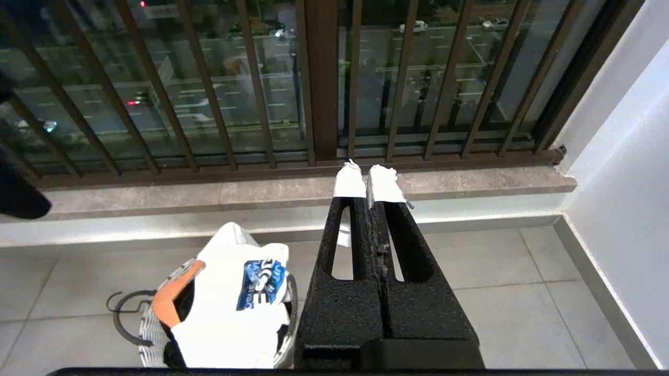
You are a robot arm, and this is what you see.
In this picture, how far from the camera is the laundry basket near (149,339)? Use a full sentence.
The range from the camera to the laundry basket near (149,339) is 789 millimeters.
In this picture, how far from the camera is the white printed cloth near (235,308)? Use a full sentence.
The range from the camera to the white printed cloth near (235,308) is 780 millimeters.
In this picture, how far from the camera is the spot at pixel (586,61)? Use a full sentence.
The range from the camera to the spot at pixel (586,61) is 915 millimeters.
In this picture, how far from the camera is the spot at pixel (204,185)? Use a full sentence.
The range from the camera to the spot at pixel (204,185) is 1128 millimeters.
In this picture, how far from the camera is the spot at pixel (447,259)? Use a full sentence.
The range from the camera to the spot at pixel (447,259) is 1250 millimeters.
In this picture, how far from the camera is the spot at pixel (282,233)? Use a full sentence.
The range from the camera to the spot at pixel (282,233) is 1260 millimeters.
